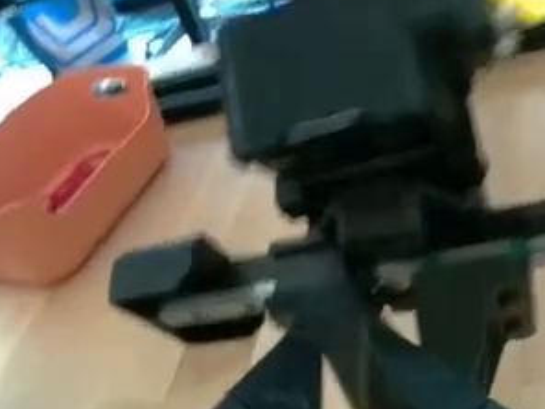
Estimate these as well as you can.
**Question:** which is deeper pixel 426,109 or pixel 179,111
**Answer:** Pixel 179,111, by depth.

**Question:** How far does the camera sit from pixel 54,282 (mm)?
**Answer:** Maybe 452 millimeters.

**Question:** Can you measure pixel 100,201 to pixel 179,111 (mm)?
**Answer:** The distance is about 154 millimeters.

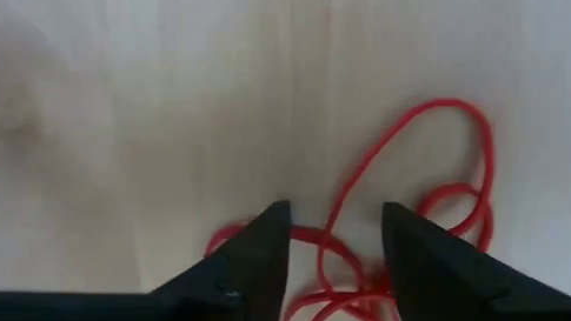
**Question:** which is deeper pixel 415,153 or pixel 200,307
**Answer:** Pixel 415,153, by depth.

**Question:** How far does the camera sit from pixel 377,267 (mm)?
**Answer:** Maybe 115 millimeters.

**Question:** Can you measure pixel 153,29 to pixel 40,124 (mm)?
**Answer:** The distance is about 39 millimeters.

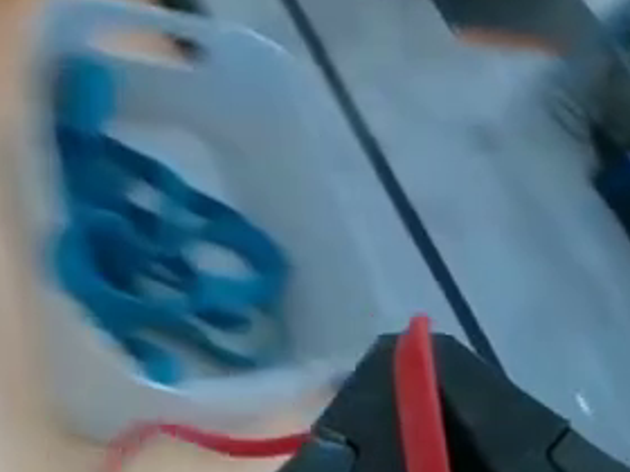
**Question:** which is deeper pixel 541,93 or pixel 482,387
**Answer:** Pixel 541,93, by depth.

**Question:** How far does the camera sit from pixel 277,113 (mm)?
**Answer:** Maybe 409 millimeters.

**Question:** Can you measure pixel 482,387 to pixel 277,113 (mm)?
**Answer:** The distance is about 337 millimeters.

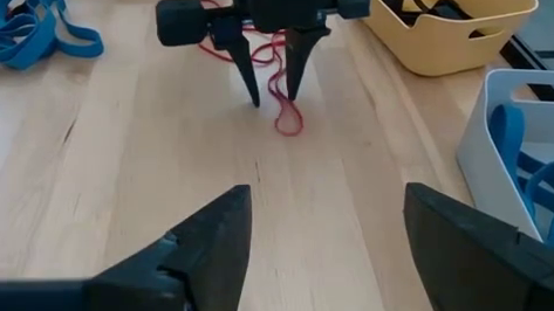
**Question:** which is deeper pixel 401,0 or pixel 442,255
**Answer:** Pixel 401,0, by depth.

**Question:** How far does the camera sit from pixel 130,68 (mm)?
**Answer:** Maybe 406 millimeters.

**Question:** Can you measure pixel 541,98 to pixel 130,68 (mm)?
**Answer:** The distance is about 428 millimeters.

